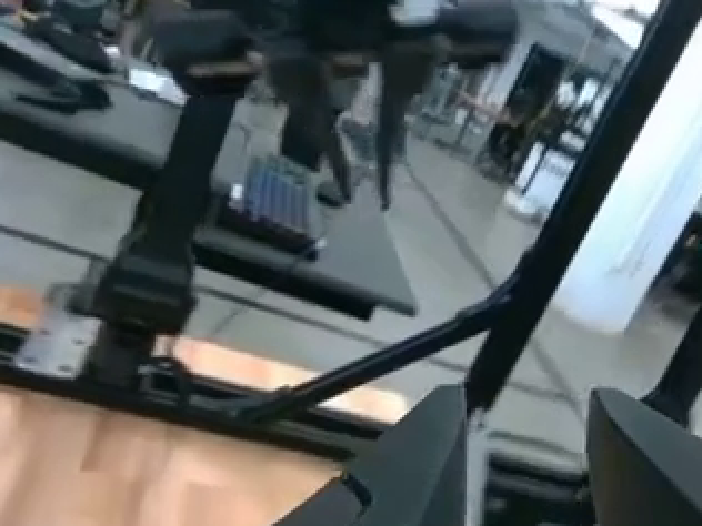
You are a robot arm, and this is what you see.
How far is the surface at (389, 58) from me, looking through this camera? Round it. Answer in a sentence. Answer: The camera is separated from the surface at (389, 58) by 38 centimetres.
The surface at (129, 356) and the surface at (383, 85): which one is nearer to the camera? Answer in a sentence. Answer: Between the surface at (129, 356) and the surface at (383, 85), the one more in the foreground is the surface at (383, 85).
Out of the surface at (500, 451) and the surface at (627, 269), which one is the farther away? Answer in a sentence. Answer: Out of the surface at (500, 451) and the surface at (627, 269), the one further from the camera is the surface at (627, 269).
What distance separates the surface at (627, 269) from the surface at (389, 58)? Round it. Answer in a sentence. Answer: The distance of the surface at (627, 269) from the surface at (389, 58) is about 474 centimetres.
